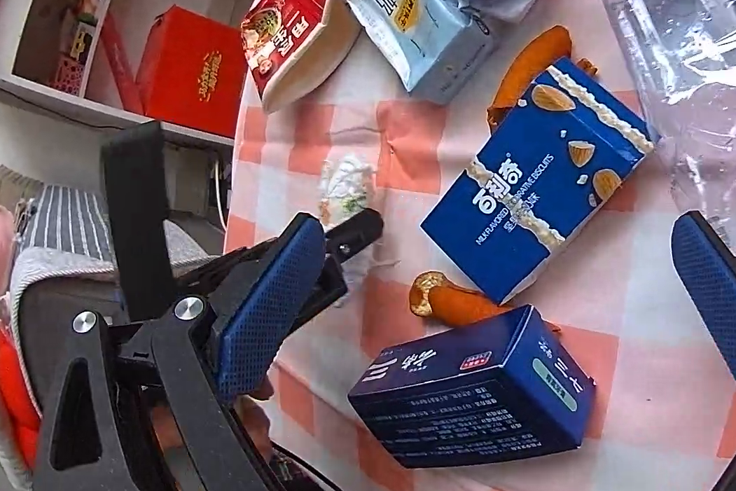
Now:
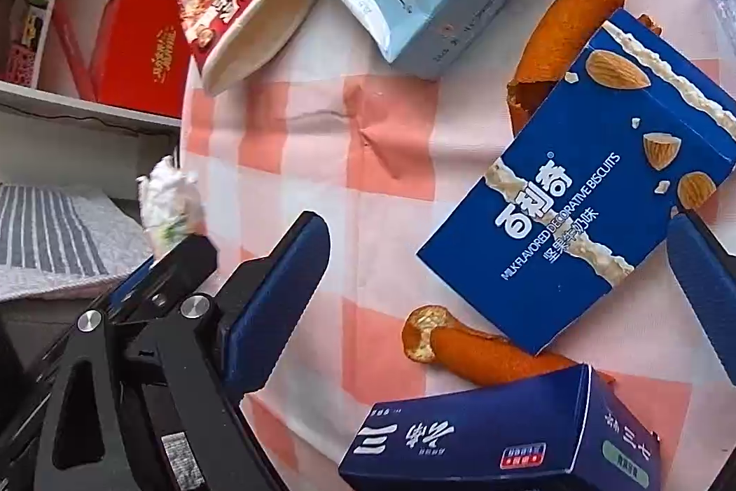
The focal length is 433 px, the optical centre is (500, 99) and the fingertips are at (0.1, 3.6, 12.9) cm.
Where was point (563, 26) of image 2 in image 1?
[524, 69]
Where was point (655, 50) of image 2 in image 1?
[584, 85]
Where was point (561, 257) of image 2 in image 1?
[515, 228]
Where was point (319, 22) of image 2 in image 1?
[358, 59]
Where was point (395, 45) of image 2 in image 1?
[412, 80]
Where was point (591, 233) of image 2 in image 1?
[535, 211]
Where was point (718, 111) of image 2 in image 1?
[626, 128]
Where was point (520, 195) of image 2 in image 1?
[489, 183]
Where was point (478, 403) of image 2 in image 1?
[454, 336]
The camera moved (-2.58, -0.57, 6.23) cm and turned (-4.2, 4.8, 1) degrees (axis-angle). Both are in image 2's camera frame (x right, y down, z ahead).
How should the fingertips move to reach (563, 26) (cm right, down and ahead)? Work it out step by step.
In image 1: (524, 69)
Lens distortion: small
Corrected for the turn = (524, 69) rotated by (4.2, -4.8, -1) degrees = (487, 37)
Parallax in x = 487 − 563 = -76 px
Pixels from centre = 487 − 500 = -13 px
Depth = (focal length × move right − pixels from centre × move ahead) ÷ parallax = (433 × (-2.58) − (-13) × 6.23) ÷ (-76) = (-1117.14 − (-80.99)) ÷ (-76) = -1036.15 ÷ (-76) = 13.6 cm
Right of the camera = (x − centre x) × depth ÷ focal length = (563 − 500) × 13.6 ÷ 433 = 2.0 cm
Down from the camera = (y − centre y) × depth ÷ focal length = (26 − 99) × 13.6 ÷ 433 = -2.3 cm
Offset = (right, down, depth) − fingertips = (2.0, -2.3, 13.6) − (0.1, 3.6, 12.9) = (1.9, -5.9, 0.7) cm
Between the fingers? no
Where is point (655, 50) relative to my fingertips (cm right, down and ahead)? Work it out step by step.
In image 1: (584, 85)
Lens distortion: small
Corrected for the turn = (584, 85) rotated by (4.2, -4.8, -1) degrees = (547, 52)
Parallax in x = 547 − 655 = -108 px
Pixels from centre = 547 − 500 = 47 px
Depth = (focal length × move right − pixels from centre × move ahead) ÷ parallax = (433 × (-2.58) − 47 × 6.23) ÷ (-108) = (-1117.14 − 292.81) ÷ (-108) = -1409.95 ÷ (-108) = 13.1 cm
Right of the camera ≈ 4.9 cm
Down from the camera ≈ -1.6 cm
Offset = (right, down, depth) − fingertips = (4.9, -1.6, 13.1) − (0.1, 3.6, 12.9) = (4.8, -5.2, 0.2) cm
Between the fingers? no
